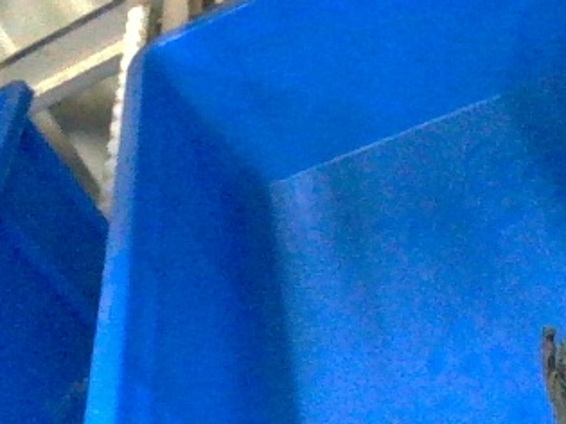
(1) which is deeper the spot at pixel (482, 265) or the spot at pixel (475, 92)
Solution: The spot at pixel (475, 92).
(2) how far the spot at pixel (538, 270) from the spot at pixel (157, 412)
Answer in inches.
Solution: 9.5 inches.
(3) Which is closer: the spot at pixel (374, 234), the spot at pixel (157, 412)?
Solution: The spot at pixel (157, 412).
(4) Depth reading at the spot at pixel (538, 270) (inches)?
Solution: 17.1 inches.
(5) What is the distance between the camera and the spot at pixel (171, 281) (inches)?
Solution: 15.5 inches.
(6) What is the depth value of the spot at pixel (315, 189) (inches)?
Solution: 21.7 inches.
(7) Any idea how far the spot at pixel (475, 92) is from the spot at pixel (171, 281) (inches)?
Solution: 11.0 inches.
